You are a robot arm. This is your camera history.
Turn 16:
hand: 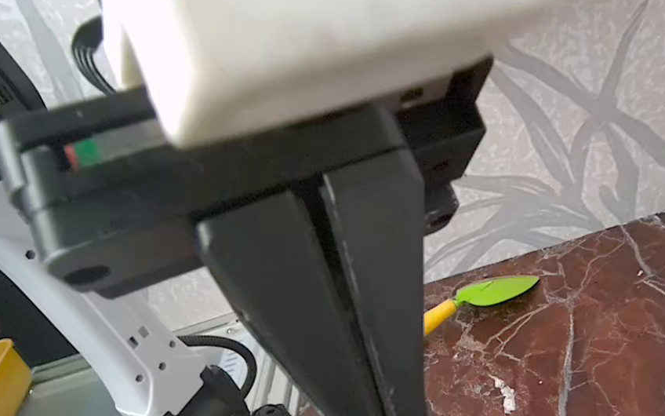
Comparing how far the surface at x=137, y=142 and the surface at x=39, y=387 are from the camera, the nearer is the surface at x=137, y=142.
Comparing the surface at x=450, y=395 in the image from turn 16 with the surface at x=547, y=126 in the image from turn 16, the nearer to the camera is the surface at x=450, y=395 in the image from turn 16.
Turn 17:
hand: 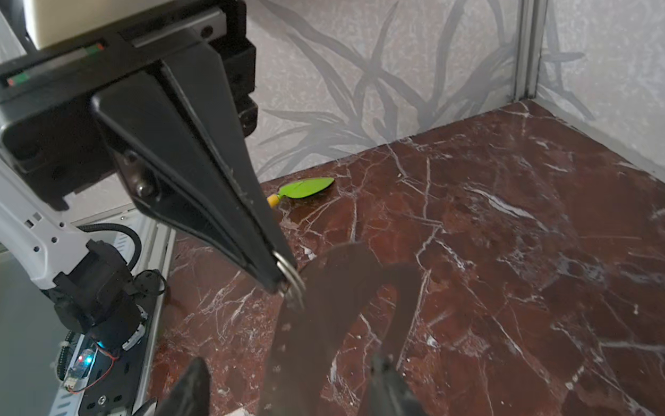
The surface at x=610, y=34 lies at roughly 57.0 centimeters from the camera.
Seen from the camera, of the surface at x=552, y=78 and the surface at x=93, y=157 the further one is the surface at x=552, y=78.
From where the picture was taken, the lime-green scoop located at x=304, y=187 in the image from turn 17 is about 63.5 centimeters away.
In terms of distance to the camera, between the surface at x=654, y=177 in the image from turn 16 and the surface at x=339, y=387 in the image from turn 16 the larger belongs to the surface at x=654, y=177 in the image from turn 16.
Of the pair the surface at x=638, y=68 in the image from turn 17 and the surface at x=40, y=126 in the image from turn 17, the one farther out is the surface at x=638, y=68 in the image from turn 17.
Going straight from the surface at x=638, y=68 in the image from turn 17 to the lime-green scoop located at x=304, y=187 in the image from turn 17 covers 50.9 centimeters.
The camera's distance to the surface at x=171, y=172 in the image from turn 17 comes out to 10.6 centimeters.
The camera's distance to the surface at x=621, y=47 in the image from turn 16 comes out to 62.0 centimeters.
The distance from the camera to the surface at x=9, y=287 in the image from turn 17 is 62.1 centimeters.
